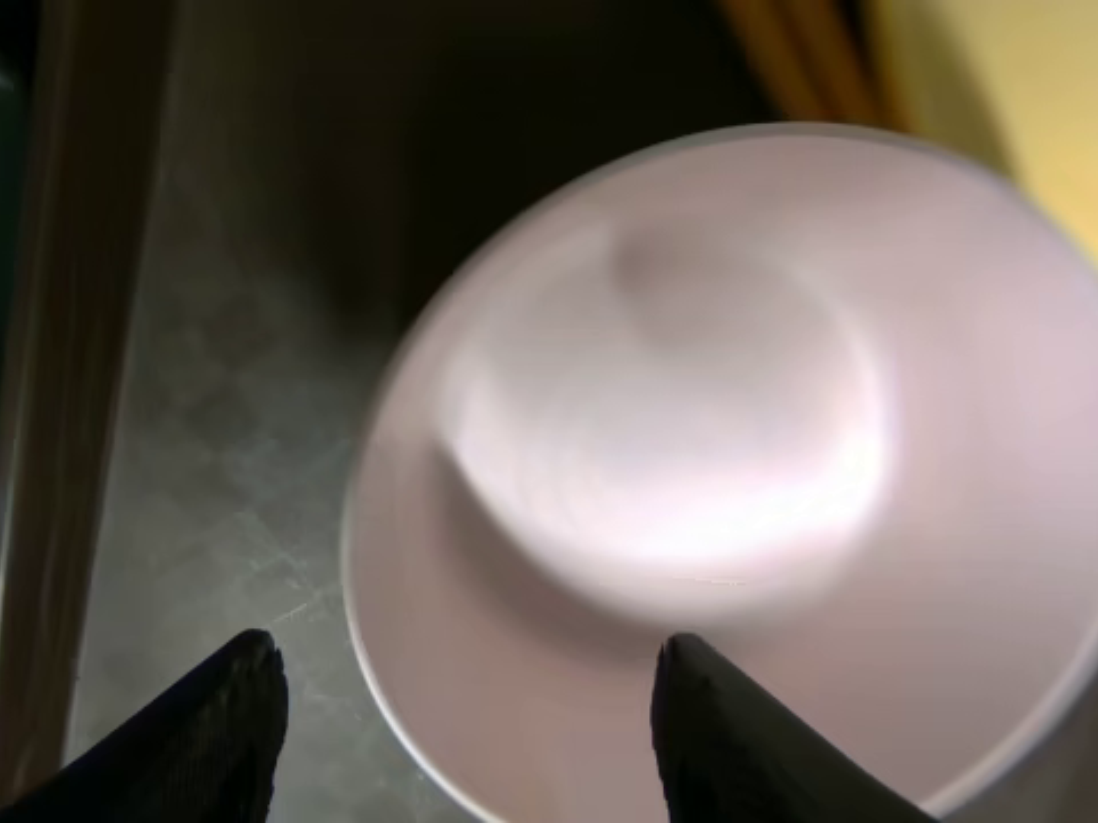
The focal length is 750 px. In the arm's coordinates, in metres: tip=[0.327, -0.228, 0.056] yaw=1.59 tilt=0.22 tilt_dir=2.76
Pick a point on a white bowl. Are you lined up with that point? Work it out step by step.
White bowl: at (765, 408)
Where the gripper would land: (438, 566)
Gap right in the image ≈ 0.060 m
Gap up in the image ≈ 0.024 m
Image right, in the arm's axes = (cos(yaw), sin(yaw)) = (cos(1.59), sin(1.59)) = (-0.019, 1.000)
Image up, in the arm's axes = (-sin(yaw), cos(yaw)) = (-1.000, -0.019)
Move = gap right * image right + gap up * image up = 0.060 * (-0.019, 1.000) + 0.024 * (-1.000, -0.019) = (-0.025, 0.060) m
Target = tip + move = (0.327, -0.228) + (-0.025, 0.060) = (0.302, -0.168) m
Distance to move = sqrt((-0.025)^2 + 0.060^2) = 0.065 m
Lined up (within 0.02 m)? 0.065 >= 0.02, so no
